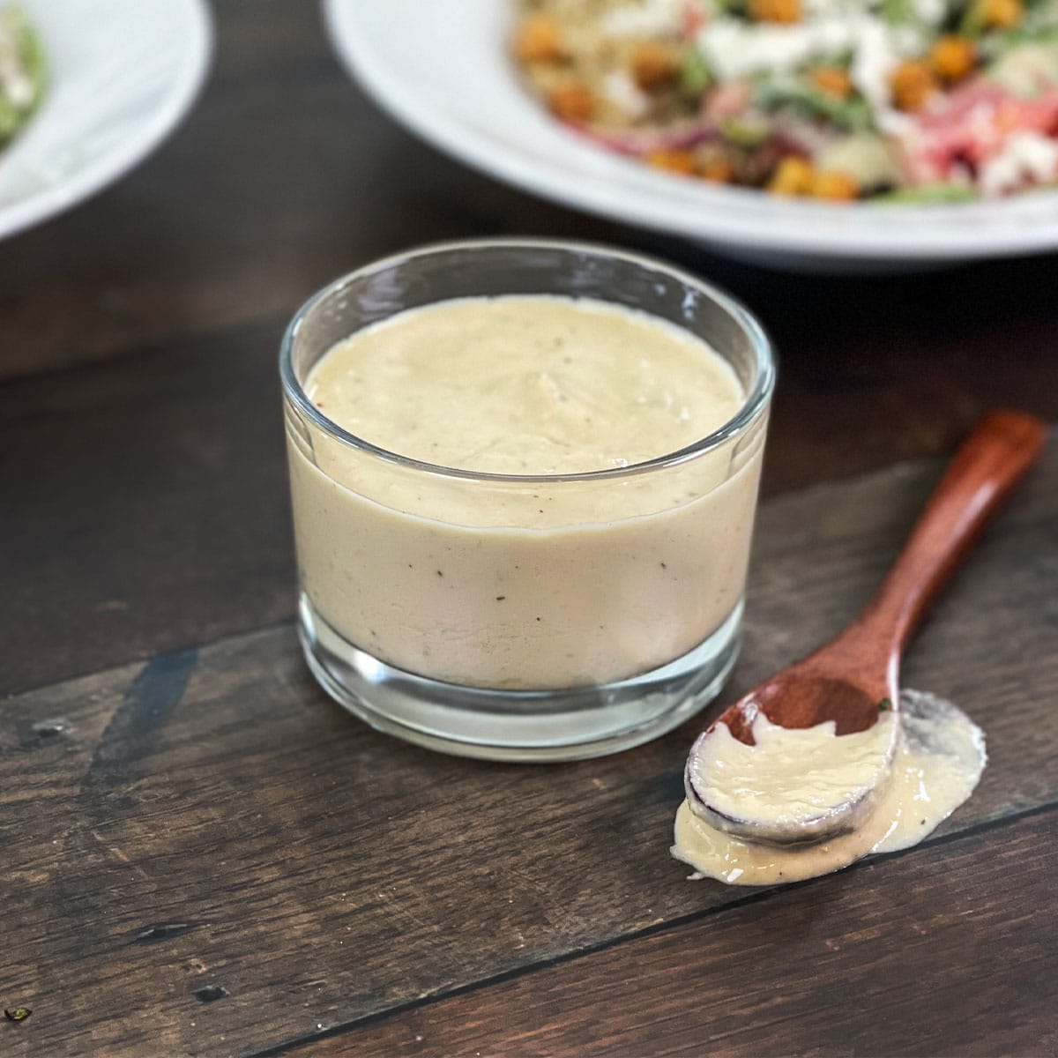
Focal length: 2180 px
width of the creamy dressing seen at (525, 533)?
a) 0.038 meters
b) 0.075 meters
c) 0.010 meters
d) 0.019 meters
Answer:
b
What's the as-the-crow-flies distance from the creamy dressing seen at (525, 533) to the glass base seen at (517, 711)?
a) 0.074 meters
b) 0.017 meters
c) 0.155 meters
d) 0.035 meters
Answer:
d
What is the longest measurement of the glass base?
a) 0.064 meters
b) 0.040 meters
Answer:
a
